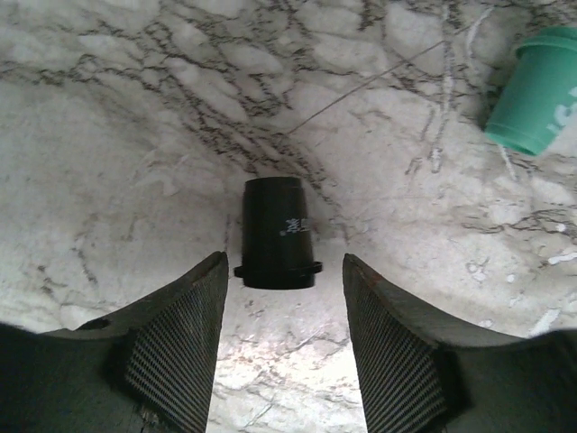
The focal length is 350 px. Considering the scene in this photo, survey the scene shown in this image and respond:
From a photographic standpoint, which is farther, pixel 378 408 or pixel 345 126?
pixel 345 126

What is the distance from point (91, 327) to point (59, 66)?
0.412ft

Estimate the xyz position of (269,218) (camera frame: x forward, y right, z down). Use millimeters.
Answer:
(132, -7, 0)

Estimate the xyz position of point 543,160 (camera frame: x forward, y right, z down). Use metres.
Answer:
(0.165, 0.120, -0.027)

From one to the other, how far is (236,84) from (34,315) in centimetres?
13.9

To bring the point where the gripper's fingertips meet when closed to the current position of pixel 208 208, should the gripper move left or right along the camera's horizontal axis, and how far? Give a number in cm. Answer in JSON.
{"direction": "left", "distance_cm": 2.9}

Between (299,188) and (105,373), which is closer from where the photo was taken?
(105,373)

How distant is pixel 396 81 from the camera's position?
0.16 m

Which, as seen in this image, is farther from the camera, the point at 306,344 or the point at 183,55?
the point at 306,344

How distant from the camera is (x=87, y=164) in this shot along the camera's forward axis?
0.15 meters

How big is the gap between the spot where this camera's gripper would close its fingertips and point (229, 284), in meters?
0.03

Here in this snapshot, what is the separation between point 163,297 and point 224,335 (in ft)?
0.26

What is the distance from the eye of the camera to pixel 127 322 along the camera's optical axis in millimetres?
77

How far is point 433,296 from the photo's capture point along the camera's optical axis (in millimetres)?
171

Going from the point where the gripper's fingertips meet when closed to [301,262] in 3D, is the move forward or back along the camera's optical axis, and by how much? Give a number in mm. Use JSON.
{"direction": "back", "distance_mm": 18}

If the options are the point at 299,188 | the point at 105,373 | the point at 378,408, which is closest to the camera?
the point at 105,373

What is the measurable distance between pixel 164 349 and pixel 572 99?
6.43 inches

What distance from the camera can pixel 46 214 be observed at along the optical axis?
0.15 m

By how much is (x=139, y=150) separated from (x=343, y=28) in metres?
0.10

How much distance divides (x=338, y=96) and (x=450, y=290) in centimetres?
10.7

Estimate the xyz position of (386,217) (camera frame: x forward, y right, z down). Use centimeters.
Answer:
(16.4, 4.6, 0.0)

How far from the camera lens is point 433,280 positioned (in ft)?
0.56

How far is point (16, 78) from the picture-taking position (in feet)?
0.48

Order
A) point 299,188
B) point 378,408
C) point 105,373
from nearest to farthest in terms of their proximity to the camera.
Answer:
1. point 105,373
2. point 378,408
3. point 299,188

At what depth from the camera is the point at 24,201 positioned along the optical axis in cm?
15.3

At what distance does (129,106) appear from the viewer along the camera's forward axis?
0.15 metres

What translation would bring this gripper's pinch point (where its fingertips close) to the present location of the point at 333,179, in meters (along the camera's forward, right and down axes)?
(0.010, 0.027, -0.035)
